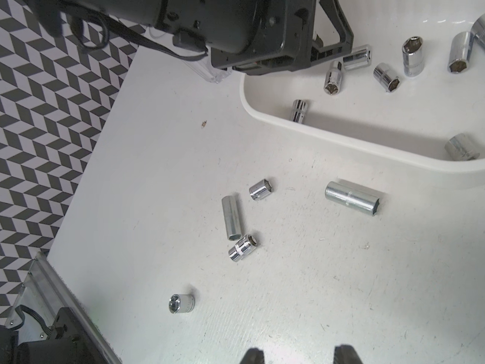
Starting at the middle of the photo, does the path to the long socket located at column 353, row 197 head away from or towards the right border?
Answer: towards
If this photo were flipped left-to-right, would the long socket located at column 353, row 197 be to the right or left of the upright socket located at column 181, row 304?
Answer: left
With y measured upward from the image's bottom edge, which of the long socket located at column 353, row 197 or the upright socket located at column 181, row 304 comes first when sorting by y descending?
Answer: the long socket
